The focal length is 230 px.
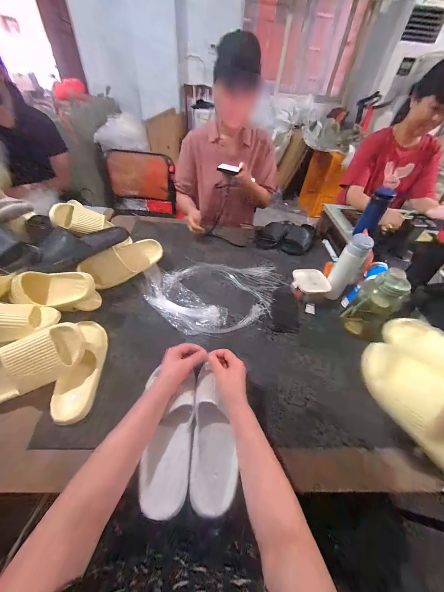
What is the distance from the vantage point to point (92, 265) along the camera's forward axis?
0.697 metres

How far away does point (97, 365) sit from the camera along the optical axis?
52.8 cm

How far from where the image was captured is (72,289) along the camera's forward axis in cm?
58.5

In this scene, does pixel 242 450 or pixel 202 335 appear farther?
pixel 202 335

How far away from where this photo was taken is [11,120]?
920 mm

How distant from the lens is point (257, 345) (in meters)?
0.639

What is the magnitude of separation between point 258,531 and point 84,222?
81.5 centimetres

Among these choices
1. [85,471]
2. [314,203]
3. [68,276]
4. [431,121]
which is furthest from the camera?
[314,203]

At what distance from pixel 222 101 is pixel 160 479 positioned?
1119 mm

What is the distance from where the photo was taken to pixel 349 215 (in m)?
1.046

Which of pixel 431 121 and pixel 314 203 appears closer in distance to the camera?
pixel 431 121

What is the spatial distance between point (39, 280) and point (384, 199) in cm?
108.2

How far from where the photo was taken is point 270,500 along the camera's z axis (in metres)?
0.370

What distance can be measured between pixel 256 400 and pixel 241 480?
0.158 m

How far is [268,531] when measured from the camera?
35.0 cm

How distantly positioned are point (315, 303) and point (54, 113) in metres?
2.255

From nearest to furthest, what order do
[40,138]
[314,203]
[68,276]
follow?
[68,276] < [40,138] < [314,203]

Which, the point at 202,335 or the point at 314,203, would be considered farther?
the point at 314,203

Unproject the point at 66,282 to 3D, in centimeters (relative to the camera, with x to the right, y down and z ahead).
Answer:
(-39.8, -3.4, 58.2)

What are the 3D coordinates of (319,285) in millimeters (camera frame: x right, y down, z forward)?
(320, -34, 748)

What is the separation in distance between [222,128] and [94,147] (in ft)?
5.802

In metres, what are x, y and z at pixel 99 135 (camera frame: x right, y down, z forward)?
(-1.121, -1.468, 2.078)

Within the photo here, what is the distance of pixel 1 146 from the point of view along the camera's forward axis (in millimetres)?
879
